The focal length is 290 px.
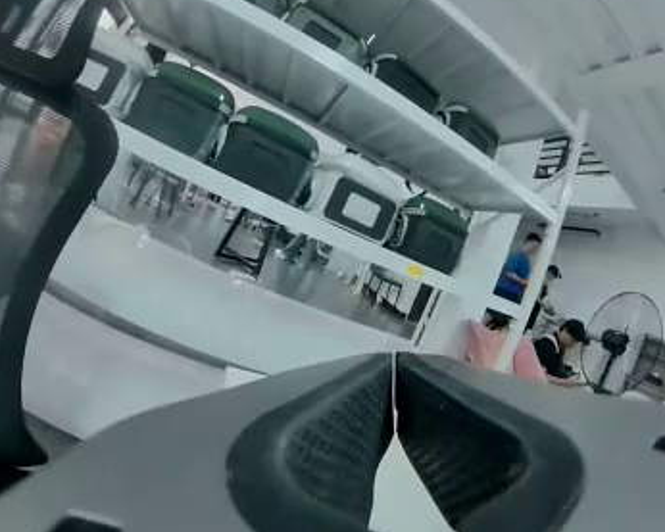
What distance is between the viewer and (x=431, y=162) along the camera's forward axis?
115.3 cm

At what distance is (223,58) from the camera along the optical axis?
1042mm

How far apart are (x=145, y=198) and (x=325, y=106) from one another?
3.77 metres

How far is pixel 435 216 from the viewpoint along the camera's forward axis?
3.474 ft

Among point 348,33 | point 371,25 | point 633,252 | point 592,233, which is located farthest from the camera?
point 592,233

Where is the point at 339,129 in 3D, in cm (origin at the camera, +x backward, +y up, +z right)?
(-129.5, 64.7, 1.4)

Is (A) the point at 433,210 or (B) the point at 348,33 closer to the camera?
(B) the point at 348,33

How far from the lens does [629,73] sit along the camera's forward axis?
1.17 m

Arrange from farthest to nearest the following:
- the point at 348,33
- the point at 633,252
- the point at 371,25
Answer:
the point at 633,252 → the point at 371,25 → the point at 348,33

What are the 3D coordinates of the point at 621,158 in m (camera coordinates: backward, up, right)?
(-2.025, 1.069, 3.099)

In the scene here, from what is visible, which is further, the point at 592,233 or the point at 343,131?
the point at 592,233

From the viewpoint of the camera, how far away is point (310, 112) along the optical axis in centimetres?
123.7

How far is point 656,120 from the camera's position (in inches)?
54.98

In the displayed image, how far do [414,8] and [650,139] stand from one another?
299.6 cm

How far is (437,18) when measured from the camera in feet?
2.67

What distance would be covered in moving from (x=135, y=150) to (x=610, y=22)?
9.053 feet

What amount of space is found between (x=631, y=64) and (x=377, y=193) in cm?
239.6

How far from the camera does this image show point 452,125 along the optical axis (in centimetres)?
98.6

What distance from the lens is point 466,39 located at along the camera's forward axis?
84.4 cm

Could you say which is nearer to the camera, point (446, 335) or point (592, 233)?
point (446, 335)

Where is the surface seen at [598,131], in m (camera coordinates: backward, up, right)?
(-1.875, 1.249, 2.562)

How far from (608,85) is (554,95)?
510mm

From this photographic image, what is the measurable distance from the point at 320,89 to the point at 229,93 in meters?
0.33
